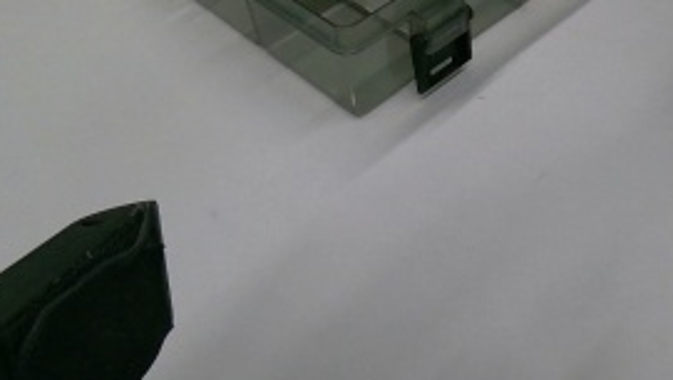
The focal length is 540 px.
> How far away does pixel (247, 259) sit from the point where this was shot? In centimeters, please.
17.8 centimeters from the camera.
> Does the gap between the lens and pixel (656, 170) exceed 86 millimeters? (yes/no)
Yes.
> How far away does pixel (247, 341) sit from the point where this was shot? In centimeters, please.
Somewhere near 16.0 centimeters.
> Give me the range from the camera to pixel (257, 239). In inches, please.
About 7.2 inches.
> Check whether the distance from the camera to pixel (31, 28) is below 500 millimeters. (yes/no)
Yes.
